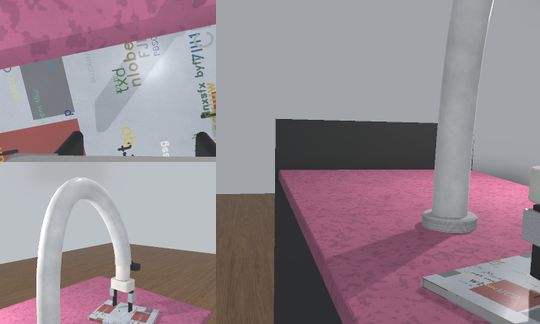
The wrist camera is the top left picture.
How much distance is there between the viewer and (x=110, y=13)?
5.93 inches

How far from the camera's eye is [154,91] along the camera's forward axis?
0.14 m

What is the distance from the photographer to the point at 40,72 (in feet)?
0.50

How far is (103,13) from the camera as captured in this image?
0.15m

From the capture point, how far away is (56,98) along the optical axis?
0.500 ft
